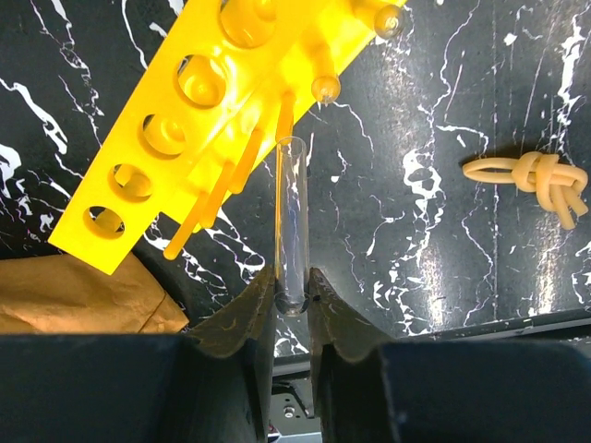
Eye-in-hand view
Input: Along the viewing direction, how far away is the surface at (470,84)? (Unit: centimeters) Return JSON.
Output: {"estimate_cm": 22.6}
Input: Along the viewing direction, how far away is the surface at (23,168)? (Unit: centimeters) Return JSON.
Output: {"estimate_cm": 27.7}
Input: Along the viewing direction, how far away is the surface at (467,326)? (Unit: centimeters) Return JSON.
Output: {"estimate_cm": 35.5}
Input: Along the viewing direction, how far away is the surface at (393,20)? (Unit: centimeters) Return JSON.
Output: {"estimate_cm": 13.3}
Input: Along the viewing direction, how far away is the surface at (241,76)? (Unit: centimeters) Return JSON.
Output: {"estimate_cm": 14.4}
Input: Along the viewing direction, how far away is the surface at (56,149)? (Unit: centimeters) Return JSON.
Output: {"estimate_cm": 26.7}
